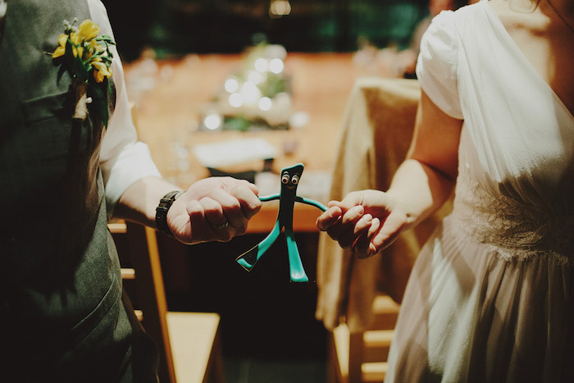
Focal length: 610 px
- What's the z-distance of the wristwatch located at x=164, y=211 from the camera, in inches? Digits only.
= 33.0
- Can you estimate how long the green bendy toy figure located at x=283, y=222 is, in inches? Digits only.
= 6.0
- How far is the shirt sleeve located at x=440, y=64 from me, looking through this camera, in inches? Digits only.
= 33.0
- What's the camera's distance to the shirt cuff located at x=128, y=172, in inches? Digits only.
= 34.7
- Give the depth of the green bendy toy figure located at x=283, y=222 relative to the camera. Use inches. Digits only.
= 31.9
